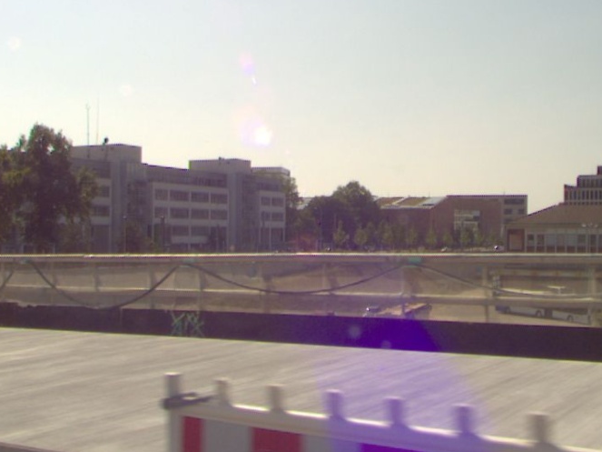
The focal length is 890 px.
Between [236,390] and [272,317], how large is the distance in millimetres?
4213

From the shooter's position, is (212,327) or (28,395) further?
(212,327)

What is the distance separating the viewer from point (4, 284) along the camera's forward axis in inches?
615

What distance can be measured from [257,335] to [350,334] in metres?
1.51

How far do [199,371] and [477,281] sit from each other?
354cm

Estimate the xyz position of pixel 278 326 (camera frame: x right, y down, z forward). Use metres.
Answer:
(-0.31, 1.35, 12.37)

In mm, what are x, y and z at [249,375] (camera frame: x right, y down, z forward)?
(-525, 1457, 9019)

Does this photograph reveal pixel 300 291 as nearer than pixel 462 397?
No

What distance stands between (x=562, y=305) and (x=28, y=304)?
924 cm

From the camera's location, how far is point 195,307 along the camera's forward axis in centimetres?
1327

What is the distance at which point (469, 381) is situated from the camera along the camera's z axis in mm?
8414

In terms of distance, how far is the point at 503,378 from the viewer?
27.6ft

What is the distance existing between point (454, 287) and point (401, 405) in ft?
12.3

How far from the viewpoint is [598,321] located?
9.99m

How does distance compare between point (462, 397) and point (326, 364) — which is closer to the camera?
point (462, 397)

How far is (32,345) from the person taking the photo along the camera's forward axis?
1183 cm

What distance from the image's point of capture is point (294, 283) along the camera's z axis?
1217 cm

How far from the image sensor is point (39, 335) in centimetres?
1304

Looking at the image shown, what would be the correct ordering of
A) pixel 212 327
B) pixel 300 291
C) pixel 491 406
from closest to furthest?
pixel 491 406 < pixel 300 291 < pixel 212 327

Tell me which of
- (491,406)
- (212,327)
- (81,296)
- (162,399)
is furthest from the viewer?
(81,296)

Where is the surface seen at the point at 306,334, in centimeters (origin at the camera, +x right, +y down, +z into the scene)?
(7, 141, 1201)

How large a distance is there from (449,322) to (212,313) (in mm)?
3776

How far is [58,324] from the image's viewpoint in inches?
582
